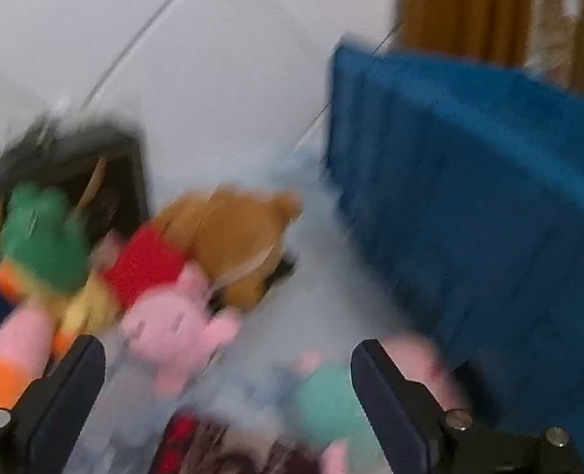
How far is the point at (324, 199) from where the picture was taken (cm)? 70.1 cm
I wonder if the point at (211, 169) is further away from the camera than the point at (136, 211). Yes or no? Yes
Estimate depth: the point at (20, 469). Use cm. 5.2 cm
Tell me the distance from the viewpoint to the point at (313, 181). Use cm. 75.1 cm
In this image, is the point at (115, 429) over 70 cm away from the camera? Yes or no? No
Depth of the point at (326, 429) from the viewer (cm)? 28.7 cm
